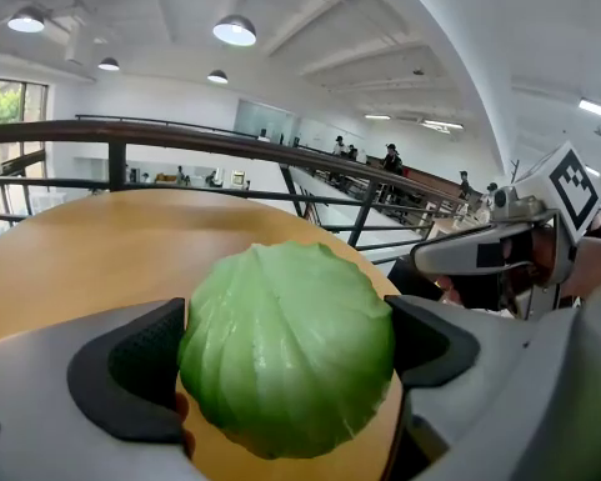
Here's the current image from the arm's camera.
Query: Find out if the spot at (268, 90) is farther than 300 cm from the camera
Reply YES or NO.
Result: YES
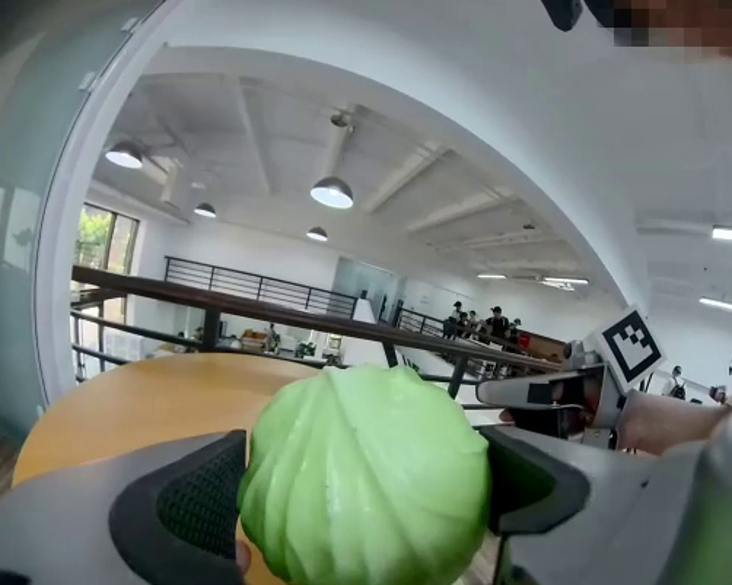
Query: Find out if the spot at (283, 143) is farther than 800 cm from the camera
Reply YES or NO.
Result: NO
